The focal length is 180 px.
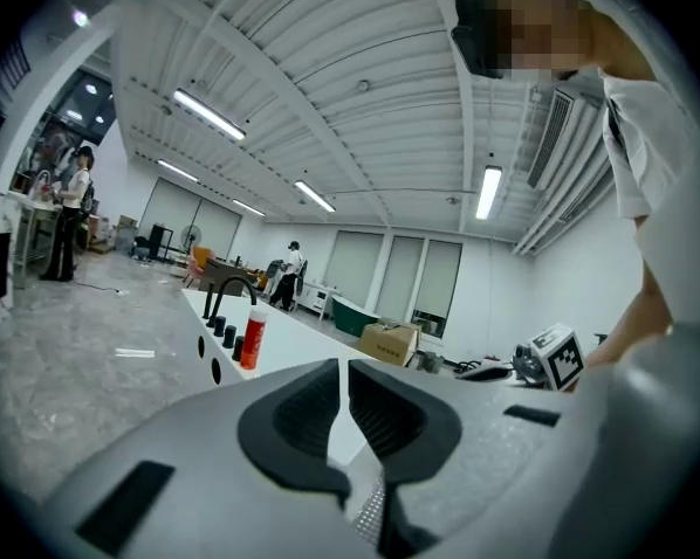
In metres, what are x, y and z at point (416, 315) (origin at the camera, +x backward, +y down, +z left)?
(-3.873, 0.816, -1.507)

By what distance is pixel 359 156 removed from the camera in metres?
2.389

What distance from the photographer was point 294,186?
3830 mm

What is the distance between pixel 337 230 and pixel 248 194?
289.6 cm

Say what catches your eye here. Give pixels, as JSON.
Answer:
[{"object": "mat", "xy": [371, 512]}, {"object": "black faucet", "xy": [215, 298]}]

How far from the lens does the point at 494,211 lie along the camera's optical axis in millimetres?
2530

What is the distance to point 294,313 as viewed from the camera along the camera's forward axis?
4059 mm

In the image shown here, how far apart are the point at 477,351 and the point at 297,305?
14.802 ft

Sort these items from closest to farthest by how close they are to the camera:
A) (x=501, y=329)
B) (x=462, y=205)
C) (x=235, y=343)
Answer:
1. (x=235, y=343)
2. (x=462, y=205)
3. (x=501, y=329)

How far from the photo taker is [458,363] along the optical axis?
312.0 cm

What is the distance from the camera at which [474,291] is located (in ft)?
10.753

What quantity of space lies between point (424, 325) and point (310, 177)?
4.019 m

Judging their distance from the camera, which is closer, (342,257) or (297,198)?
(297,198)

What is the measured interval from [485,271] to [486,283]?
24.9cm

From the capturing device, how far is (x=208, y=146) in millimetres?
2446

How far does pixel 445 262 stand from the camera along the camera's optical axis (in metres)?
3.739

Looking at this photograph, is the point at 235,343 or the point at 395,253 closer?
the point at 235,343

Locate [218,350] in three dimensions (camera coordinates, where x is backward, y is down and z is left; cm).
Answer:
(-57.2, 28.4, 51.6)
